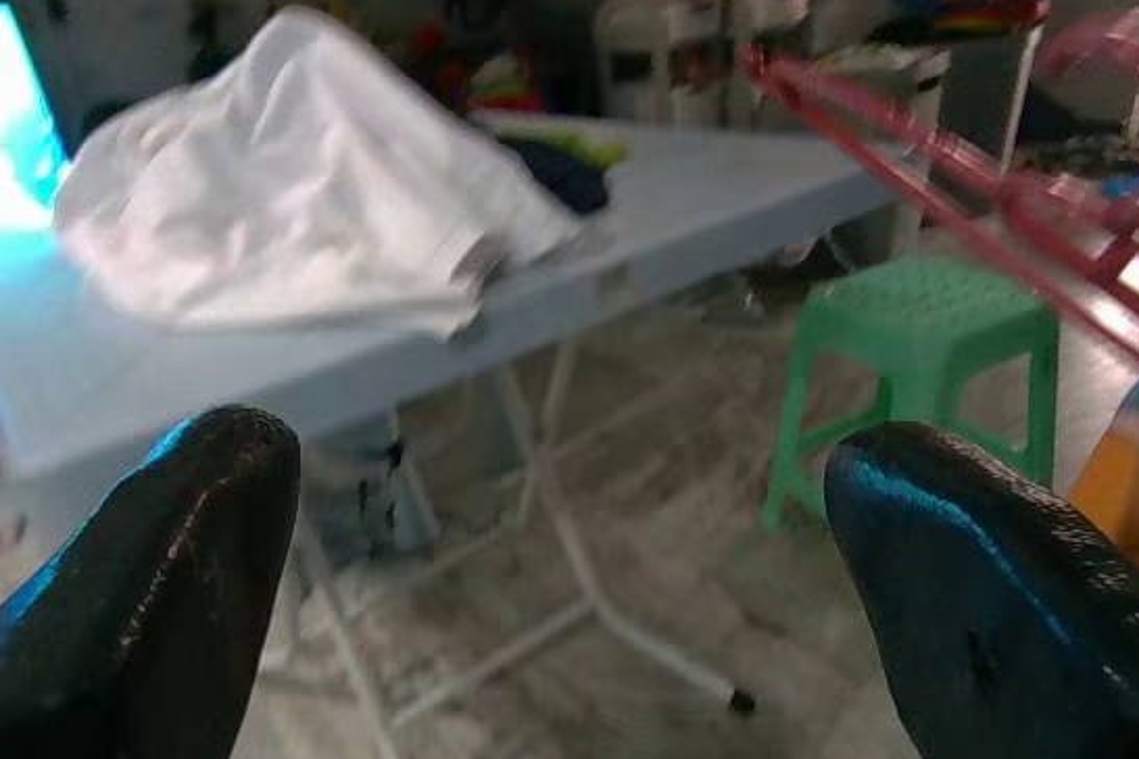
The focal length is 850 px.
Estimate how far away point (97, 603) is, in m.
0.061
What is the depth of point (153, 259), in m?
0.628
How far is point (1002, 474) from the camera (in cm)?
7.9
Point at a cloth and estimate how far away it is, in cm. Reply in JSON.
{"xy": [299, 186], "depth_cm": 60.1}
